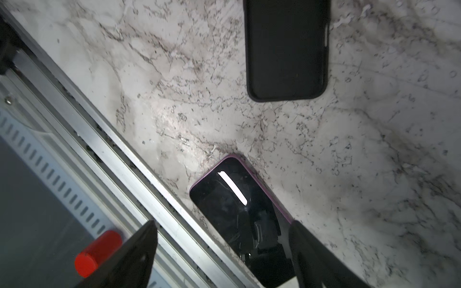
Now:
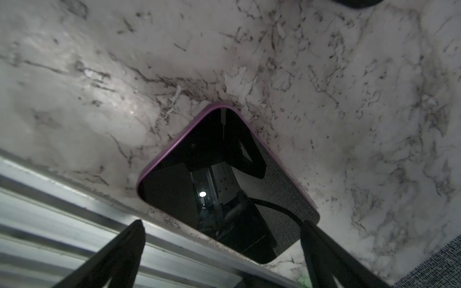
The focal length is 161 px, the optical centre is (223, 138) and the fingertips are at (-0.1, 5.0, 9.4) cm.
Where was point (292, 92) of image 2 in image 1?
[276, 152]
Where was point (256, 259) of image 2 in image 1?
[262, 281]
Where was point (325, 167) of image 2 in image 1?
[314, 210]
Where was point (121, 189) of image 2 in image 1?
[182, 192]
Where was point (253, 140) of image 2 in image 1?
[250, 177]
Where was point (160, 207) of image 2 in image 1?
[199, 207]
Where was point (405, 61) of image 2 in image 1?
[366, 138]
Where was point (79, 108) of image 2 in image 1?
[175, 152]
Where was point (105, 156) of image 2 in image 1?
[180, 173]
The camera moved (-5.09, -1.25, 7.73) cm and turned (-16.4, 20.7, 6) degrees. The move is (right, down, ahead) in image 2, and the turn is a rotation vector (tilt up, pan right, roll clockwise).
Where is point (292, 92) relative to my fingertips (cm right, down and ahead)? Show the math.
Same point in image 1: (276, 152)
Lens distortion: small
With the camera's turn undone = (276, 152) rotated by (16.4, -20.7, -6) degrees = (215, 103)
Shift in x = 215 - 292 = -77 px
Pixels from centre = 215 - 223 = -8 px
Depth = (focal length · move right - pixels from centre · move ahead) / shift = (161 · (-5.09) - (-8) · 7.73) / (-77) = (-819.49 - (-61.84)) / (-77) = -757.65 / (-77) = 9.8 cm
Right of the camera = (x - centre x) · depth / focal length = (292 - 223) · 9.8 / 161 = 4.2 cm
Down from the camera = (y - centre y) · depth / focal length = (92 - 138) · 9.8 / 161 = -2.8 cm
Offset = (right, down, depth) - fingertips = (4.2, -2.8, 9.8) - (-0.1, 5.0, 9.4) = (4.3, -7.8, 0.4) cm
Would closing now pinch that exact spot? no
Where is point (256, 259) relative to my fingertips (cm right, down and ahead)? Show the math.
Same point in image 1: (262, 281)
Lens distortion: small
With the camera's turn undone = (262, 281) rotated by (16.4, -20.7, -6) degrees = (211, 210)
Shift in y = 210 - 259 = -49 px
Pixels from centre = 210 - 138 = 72 px
Depth = (focal length · move down - pixels from centre · move ahead) / shift = (161 · (-1.25) - 72 · 7.73) / (-49) = (-201.25 - 556.56) / (-49) = -757.81 / (-49) = 15.5 cm
Right of the camera ≈ 3.2 cm
Down from the camera ≈ 10.9 cm
Offset = (right, down, depth) - fingertips = (3.2, 10.9, 15.5) - (-0.1, 5.0, 9.4) = (3.3, 5.9, 6.1) cm
Would closing now pinch that exact spot? no
